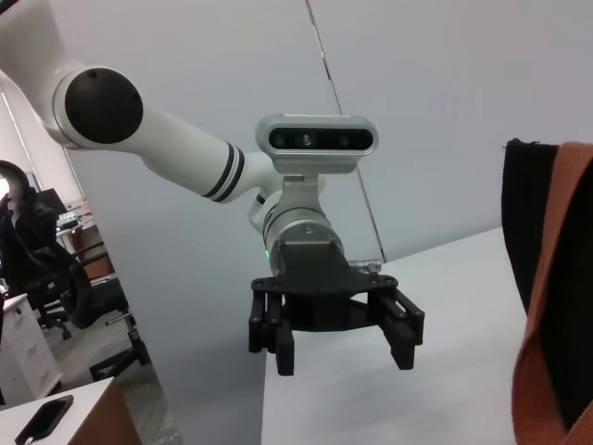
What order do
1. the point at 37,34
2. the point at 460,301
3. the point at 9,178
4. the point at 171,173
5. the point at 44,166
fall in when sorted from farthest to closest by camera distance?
the point at 44,166
the point at 9,178
the point at 460,301
the point at 171,173
the point at 37,34

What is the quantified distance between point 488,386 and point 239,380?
0.53 meters

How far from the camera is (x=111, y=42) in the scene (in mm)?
805

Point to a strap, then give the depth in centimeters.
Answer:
(536,334), 28.0 centimeters

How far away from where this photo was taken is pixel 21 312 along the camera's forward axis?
3.02 meters

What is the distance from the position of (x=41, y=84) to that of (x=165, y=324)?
504 mm

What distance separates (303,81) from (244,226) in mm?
235

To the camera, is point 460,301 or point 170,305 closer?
point 460,301

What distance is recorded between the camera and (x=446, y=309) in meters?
0.63

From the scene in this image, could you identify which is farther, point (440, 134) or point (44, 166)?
point (44, 166)

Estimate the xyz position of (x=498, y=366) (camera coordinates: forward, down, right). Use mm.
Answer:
(483, 122, 166)

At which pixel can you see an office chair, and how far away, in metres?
(62, 286), 2.867 metres

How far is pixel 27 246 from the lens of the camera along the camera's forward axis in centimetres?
279.2

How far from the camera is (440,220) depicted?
0.87 m

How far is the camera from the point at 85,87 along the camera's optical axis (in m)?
0.46

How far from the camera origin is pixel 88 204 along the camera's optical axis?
84.4 centimetres

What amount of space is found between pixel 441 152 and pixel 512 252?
0.57 metres

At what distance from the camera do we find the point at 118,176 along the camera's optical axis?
838 millimetres

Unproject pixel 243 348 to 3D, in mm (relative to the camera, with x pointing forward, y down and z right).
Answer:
(895, 198, -95)
